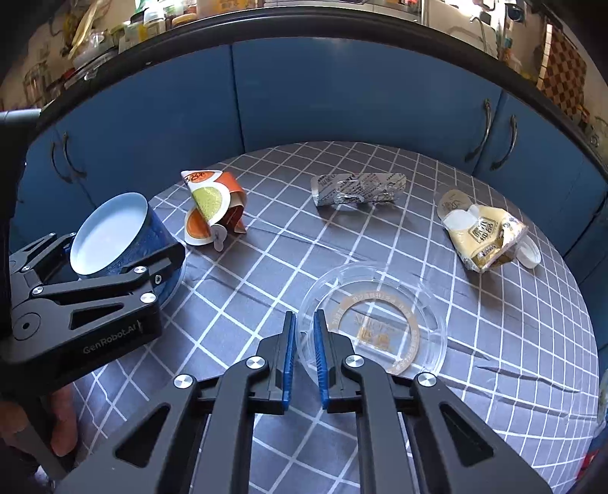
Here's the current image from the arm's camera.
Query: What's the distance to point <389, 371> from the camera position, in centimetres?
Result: It's 11.4 centimetres away.
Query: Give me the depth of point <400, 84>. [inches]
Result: 8.2 inches.
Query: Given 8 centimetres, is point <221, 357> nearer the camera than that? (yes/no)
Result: No
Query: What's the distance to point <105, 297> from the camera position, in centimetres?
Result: Roughly 7.7 centimetres from the viewpoint.
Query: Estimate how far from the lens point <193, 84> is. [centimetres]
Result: It's about 20.7 centimetres away.
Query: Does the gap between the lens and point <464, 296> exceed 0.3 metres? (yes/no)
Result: No
